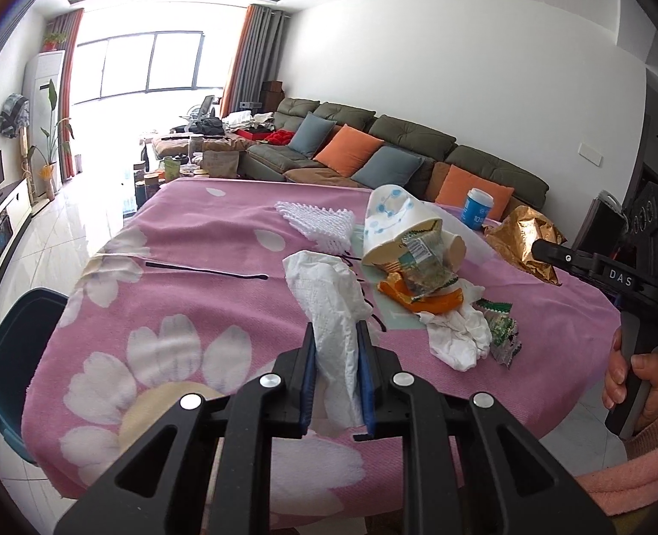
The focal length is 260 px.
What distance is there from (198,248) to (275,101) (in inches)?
135.28

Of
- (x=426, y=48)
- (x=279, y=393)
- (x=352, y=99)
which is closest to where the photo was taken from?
(x=279, y=393)

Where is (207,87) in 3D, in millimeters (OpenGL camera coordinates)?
(-2176, 3161, -3493)

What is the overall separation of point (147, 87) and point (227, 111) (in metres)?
1.93

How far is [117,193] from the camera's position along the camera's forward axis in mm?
1796

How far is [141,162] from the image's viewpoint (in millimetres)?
981

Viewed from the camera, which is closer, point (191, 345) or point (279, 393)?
point (279, 393)

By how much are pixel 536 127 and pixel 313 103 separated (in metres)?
2.04

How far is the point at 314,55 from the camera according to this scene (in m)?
2.33

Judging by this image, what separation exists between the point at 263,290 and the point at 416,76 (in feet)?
7.17

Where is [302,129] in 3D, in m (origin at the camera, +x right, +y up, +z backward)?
(-0.239, 1.210, -2.087)

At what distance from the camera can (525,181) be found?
117.9 centimetres

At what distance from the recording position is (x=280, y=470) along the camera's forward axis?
0.10m

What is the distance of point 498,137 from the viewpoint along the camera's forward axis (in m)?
1.31

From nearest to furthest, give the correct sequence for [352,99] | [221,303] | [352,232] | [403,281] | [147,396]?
[147,396], [221,303], [403,281], [352,232], [352,99]

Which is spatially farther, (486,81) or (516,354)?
(486,81)

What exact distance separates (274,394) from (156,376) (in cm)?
11.4

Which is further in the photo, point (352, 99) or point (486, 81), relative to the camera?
point (352, 99)

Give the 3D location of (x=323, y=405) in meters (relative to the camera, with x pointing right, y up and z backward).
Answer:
(-0.002, -0.053, -0.092)

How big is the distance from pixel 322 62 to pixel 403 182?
1.98 metres

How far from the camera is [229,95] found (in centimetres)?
278.1

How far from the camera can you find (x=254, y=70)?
2.69m

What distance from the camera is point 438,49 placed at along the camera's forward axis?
137.1cm
